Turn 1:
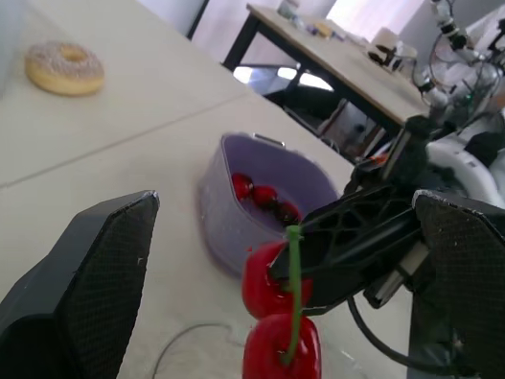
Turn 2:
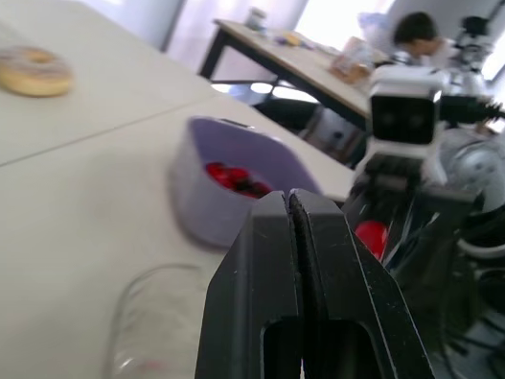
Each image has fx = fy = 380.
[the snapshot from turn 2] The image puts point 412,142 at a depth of 24.7 cm.
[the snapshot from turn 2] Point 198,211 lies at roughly 33.6 cm from the camera.
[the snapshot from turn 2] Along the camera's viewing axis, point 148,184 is 40.3 cm out.
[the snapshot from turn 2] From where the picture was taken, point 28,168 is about 34.2 cm away.
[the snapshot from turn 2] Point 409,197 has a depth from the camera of 22.8 cm.
